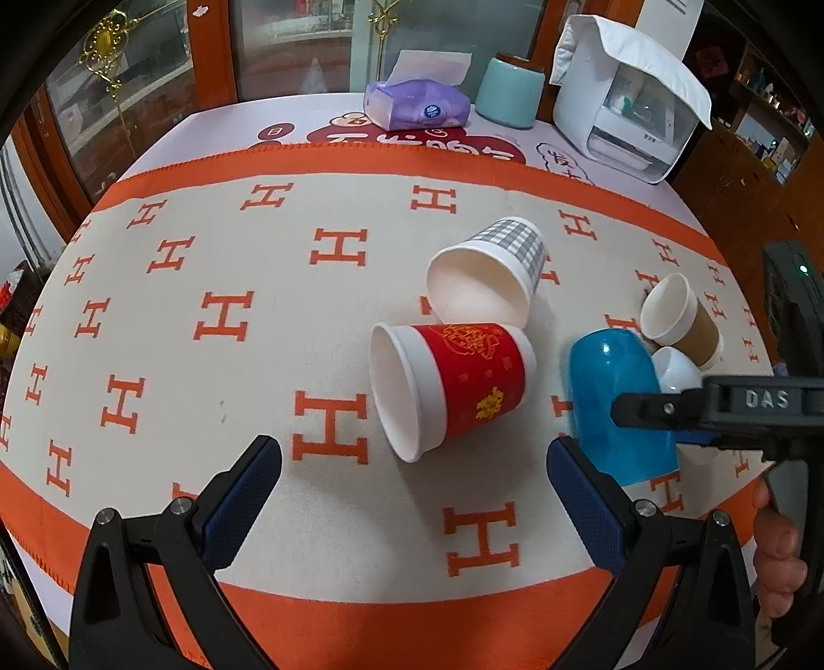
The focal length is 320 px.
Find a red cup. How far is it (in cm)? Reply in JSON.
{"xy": [442, 380], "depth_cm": 13.9}
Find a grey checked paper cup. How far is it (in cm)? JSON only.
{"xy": [482, 280], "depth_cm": 18.6}
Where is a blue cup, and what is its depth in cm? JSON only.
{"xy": [611, 364], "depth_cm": 17.6}
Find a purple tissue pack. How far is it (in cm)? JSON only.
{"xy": [418, 96], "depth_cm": 34.4}
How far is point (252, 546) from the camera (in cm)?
14.4
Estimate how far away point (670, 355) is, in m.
0.186
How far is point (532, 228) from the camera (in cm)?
21.6
